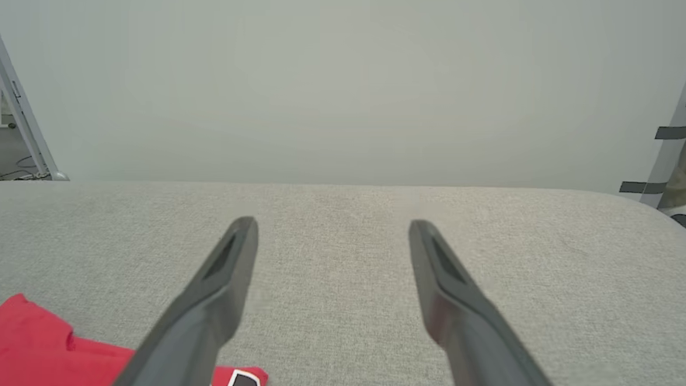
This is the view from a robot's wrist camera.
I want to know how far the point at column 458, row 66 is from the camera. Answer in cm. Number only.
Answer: 58.6
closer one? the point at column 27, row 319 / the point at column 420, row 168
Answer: point at column 27, row 319
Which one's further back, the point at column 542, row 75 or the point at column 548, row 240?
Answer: point at column 542, row 75
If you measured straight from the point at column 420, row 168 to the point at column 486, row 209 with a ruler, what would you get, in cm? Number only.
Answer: 25.1
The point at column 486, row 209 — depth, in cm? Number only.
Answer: 43.8
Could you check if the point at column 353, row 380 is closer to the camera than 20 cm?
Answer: No.
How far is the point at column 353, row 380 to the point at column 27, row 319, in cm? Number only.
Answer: 24.2
